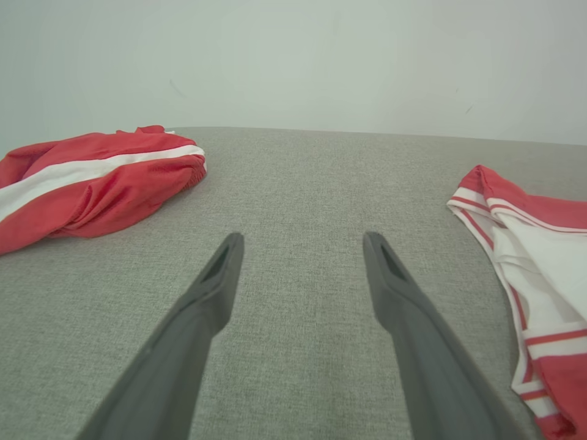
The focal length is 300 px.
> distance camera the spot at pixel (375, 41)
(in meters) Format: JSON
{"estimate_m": 0.535}
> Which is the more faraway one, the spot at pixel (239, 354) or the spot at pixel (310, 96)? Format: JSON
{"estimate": "spot at pixel (310, 96)"}
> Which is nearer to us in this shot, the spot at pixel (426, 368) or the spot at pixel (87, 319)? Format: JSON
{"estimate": "spot at pixel (426, 368)"}
